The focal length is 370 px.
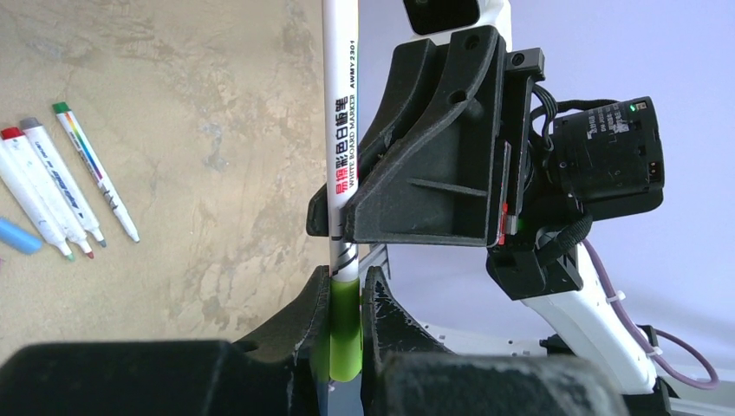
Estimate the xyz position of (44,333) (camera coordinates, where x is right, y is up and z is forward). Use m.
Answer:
(-0.255, -0.094, 0.287)

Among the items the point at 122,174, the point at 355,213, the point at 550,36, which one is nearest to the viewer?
the point at 355,213

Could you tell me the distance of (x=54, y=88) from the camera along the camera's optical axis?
0.959 feet

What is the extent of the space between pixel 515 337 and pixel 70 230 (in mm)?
775

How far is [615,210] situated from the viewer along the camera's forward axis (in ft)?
0.802

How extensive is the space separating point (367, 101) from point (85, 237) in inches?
21.60

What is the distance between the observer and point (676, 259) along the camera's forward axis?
634 millimetres

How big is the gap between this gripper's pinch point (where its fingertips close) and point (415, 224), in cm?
3.1

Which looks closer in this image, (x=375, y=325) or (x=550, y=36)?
(x=375, y=325)

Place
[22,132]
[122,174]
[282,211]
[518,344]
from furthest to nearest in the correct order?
[518,344], [282,211], [122,174], [22,132]

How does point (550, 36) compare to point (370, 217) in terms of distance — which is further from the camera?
point (550, 36)

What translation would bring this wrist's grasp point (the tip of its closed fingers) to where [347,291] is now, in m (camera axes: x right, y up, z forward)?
(-0.001, -0.002, -0.025)

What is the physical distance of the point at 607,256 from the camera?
2.239 feet

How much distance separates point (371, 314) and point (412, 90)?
0.377ft

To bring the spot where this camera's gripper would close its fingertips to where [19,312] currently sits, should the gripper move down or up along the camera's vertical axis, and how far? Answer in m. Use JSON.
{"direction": "down", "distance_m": 0.050}

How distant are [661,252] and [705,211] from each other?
0.093 m

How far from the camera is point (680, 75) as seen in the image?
53.7 cm

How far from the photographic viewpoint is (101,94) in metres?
0.323

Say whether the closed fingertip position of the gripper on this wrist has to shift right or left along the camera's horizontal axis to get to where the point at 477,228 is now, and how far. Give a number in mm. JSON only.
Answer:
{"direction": "right", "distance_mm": 54}

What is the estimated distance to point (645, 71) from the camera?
21.68 inches

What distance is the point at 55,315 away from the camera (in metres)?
0.293

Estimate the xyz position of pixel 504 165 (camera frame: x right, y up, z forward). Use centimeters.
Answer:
(6.1, 2.1, 17.1)

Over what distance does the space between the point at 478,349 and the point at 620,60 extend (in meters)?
0.602

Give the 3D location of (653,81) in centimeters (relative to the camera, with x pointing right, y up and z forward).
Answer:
(42.0, 19.6, 55.1)

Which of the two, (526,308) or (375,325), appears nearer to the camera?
(375,325)

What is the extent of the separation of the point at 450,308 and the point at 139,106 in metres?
0.694

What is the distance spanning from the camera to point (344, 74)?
0.112 meters
